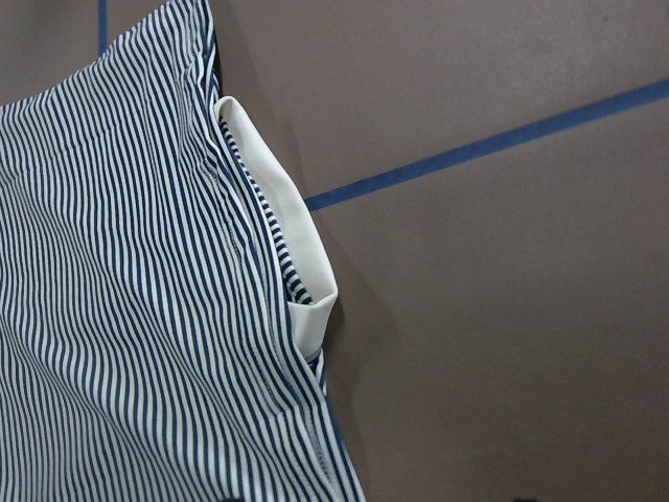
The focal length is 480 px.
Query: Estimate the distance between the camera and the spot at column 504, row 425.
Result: 24.0 cm
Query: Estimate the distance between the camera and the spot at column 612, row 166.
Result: 24.9 cm
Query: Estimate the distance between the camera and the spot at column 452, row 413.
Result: 25.1 cm
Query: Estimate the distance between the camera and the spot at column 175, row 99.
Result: 36.5 cm
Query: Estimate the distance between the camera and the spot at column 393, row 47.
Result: 31.6 cm
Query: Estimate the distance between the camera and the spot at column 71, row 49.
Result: 44.5 cm
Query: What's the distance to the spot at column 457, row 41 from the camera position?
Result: 29.9 cm
